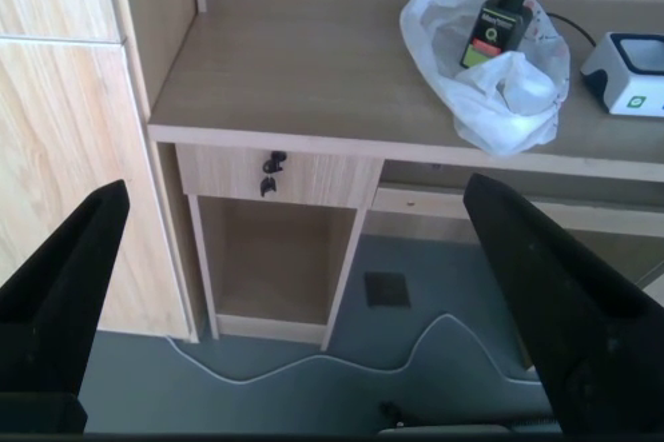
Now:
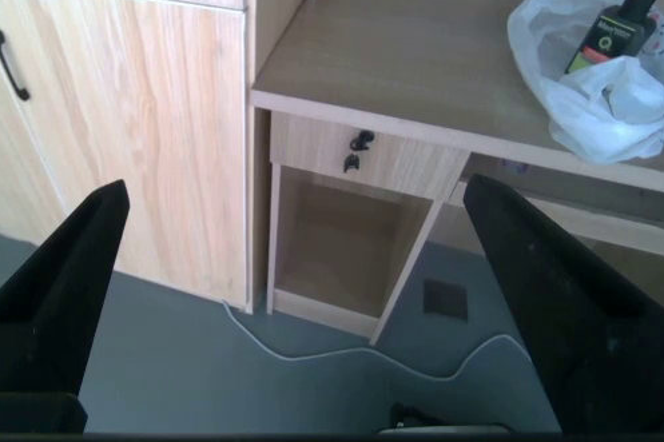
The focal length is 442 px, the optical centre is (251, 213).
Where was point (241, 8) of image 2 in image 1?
[118, 41]
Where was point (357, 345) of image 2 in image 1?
[309, 353]
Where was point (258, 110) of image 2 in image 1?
[160, 144]
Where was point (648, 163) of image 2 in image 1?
[547, 149]
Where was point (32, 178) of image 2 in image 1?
out of view
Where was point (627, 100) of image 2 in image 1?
[519, 94]
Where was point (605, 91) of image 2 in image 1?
[499, 86]
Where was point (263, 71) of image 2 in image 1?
[159, 101]
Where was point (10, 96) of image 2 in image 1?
out of view
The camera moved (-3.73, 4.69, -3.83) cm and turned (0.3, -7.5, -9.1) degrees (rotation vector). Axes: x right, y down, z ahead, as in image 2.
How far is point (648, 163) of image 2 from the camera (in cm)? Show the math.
Same point in image 1: (547, 149)
Lens distortion: small
Corrected for the turn = (547, 149) rotated by (-0.3, 7.5, 9.1) degrees = (646, 202)
Disparity in y = 202 - 163 = 39 px
Pixels from centre = 202 - 213 = -11 px
Depth = (focal length · move down - pixels from centre · move ahead) / disparity = (442 · 4.69 - (-11) · (-3.83)) / 39 = (2072.98 - 42.13) / 39 = 2030.85 / 39 = 52.1 cm
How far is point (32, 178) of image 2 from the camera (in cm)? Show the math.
Same point in image 1: out of view, so can't triangulate
Depth by eye ≈ 87.6 cm
